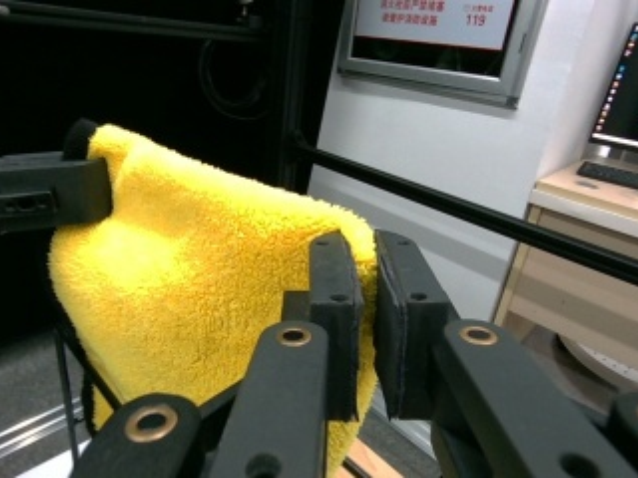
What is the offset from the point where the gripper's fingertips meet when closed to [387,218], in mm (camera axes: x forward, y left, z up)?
(1412, -233, 80)

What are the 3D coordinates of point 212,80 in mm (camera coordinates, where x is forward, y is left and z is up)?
(1289, 318, 473)

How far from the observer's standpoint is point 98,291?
0.16 metres

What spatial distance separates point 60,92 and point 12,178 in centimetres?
108.0

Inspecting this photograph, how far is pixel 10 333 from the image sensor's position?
4.433 ft

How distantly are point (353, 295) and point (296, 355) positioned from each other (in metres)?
0.02

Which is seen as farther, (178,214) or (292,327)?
(178,214)

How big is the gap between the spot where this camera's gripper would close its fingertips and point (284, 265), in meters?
0.02

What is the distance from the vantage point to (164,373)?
151 mm

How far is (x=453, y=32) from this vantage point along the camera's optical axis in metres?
1.20

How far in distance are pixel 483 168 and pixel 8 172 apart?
124.7 centimetres

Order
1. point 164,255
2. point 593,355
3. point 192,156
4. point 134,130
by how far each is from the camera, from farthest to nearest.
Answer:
point 593,355 → point 192,156 → point 134,130 → point 164,255

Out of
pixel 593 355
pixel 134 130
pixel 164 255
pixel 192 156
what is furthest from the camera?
pixel 593 355

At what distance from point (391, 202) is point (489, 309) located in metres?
0.47

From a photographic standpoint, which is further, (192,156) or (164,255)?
(192,156)

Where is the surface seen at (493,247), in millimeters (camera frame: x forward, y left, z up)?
(1287, -519, -27)

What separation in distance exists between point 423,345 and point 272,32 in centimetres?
133.4

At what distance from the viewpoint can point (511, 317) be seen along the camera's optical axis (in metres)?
1.37

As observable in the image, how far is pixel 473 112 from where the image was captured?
122.0 centimetres

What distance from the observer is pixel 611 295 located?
1.14m

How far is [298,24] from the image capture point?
1.22 metres

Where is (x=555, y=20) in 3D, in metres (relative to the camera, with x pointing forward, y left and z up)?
(1.037, -0.571, 0.528)

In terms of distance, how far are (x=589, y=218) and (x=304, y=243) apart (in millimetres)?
1173

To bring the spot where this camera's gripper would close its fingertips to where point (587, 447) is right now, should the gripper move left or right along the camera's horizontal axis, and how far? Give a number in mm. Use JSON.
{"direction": "right", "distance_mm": 21}

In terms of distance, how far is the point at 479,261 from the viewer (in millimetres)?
1325

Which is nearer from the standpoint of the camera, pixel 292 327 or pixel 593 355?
pixel 292 327

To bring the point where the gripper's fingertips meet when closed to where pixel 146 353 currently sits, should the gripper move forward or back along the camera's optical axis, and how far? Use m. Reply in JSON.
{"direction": "forward", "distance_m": 0.044}
